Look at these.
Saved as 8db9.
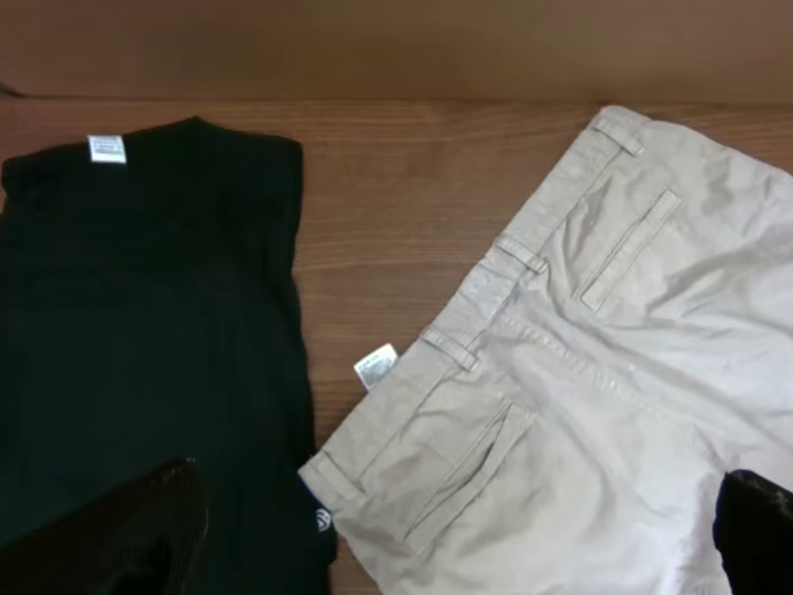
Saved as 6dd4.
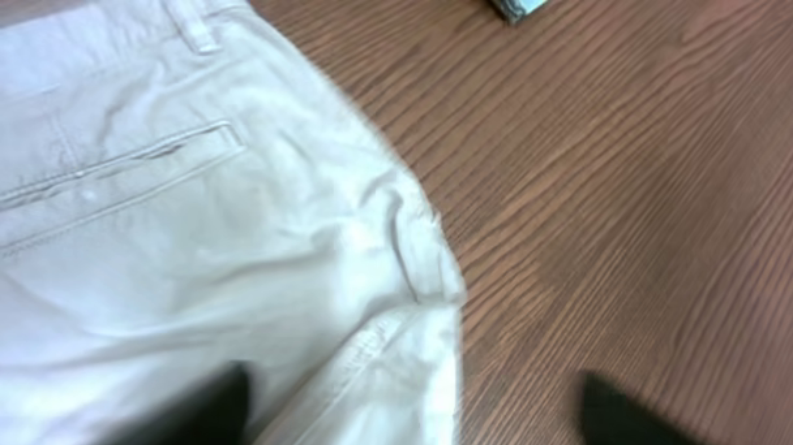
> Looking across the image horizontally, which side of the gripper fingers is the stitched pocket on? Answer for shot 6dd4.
left
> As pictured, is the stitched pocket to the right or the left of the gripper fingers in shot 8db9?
right
